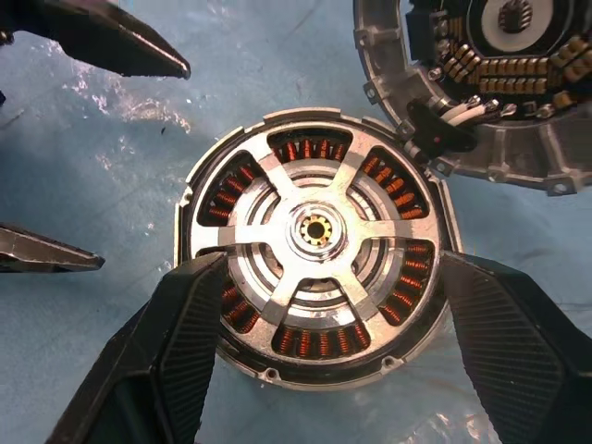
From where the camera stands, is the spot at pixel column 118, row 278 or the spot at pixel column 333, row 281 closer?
spot at pixel column 333, row 281
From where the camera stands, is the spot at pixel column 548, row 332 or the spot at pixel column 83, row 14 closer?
spot at pixel column 548, row 332
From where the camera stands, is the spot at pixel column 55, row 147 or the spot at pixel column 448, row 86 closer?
spot at pixel column 448, row 86
